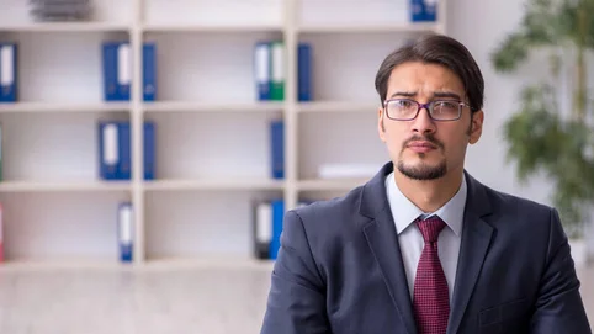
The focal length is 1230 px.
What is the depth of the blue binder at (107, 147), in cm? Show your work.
Opposite edges: (108, 122), (109, 180)
Real size ≈ 35.3 cm
Size in pixels = √((109 − 108)² + (180 − 122)²) = 58 px
Distance from the camera = focal length × real size / size in pixels = 1230 × 35.3 / 58 = 748.6 cm
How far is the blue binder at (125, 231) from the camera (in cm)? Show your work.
Opposite edges: (125, 202), (125, 262)
Real size ≈ 36.8 cm
Size in pixels = 262 − 202 = 60 px
Distance from the camera = focal length × real size / size in pixels = 1230 × 36.8 / 60 = 754.4 cm
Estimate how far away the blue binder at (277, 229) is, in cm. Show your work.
Opposite edges: (278, 199), (275, 258)
Real size ≈ 36.8 cm
Size in pixels = √((278 − 275)² + (258 − 199)²) = 59 px
Distance from the camera = focal length × real size / size in pixels = 1230 × 36.8 / 59 = 767.2 cm
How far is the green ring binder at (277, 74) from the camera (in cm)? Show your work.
Opposite edges: (278, 41), (277, 100)
Real size ≈ 36.3 cm
Size in pixels = √((278 − 277)² + (100 − 41)²) = 59 px
Distance from the camera = focal length × real size / size in pixels = 1230 × 36.3 / 59 = 756.8 cm
